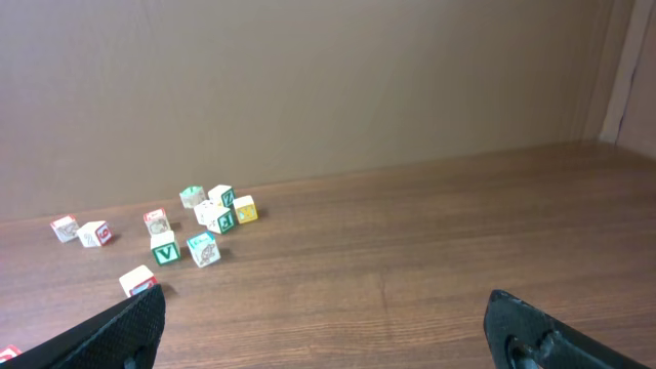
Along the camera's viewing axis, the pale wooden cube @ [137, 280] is 36.7 cm out.
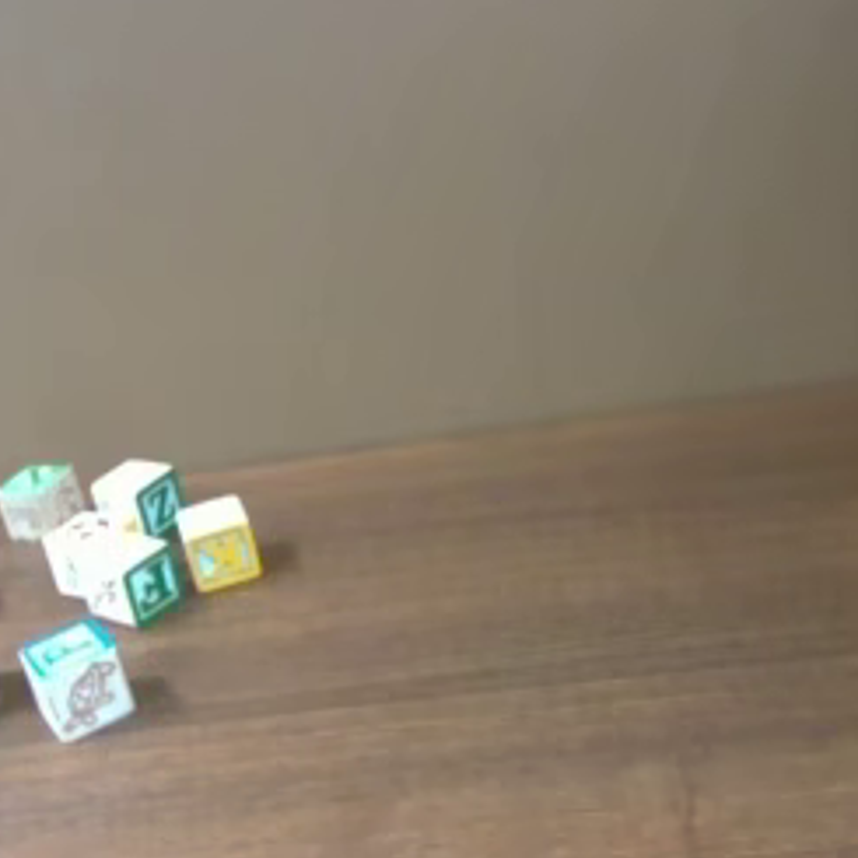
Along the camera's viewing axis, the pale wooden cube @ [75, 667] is 41.6 cm out.
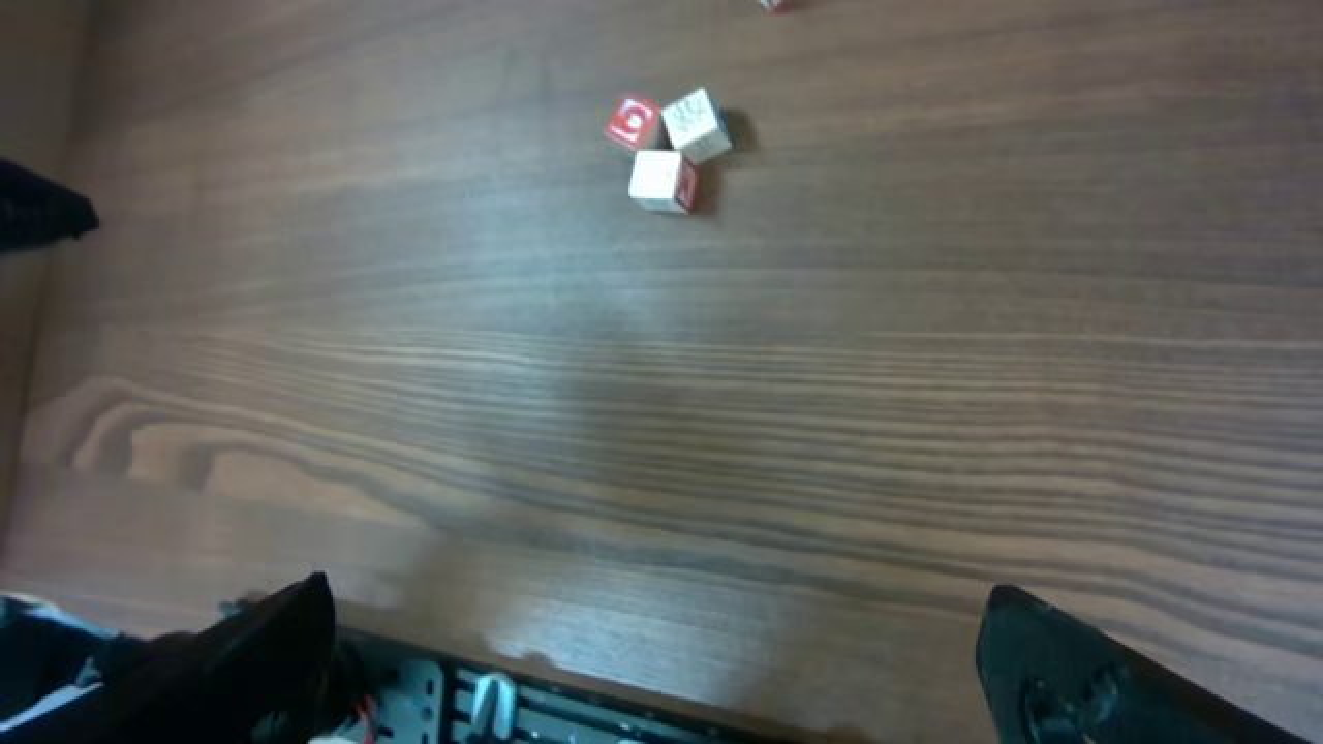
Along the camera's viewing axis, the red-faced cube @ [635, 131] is 42.3 cm out.
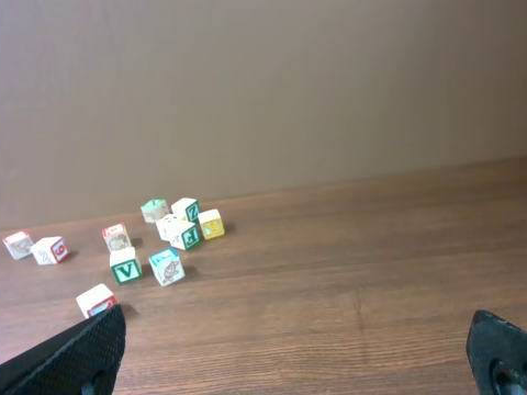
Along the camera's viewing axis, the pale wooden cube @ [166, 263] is 41.6 cm out.
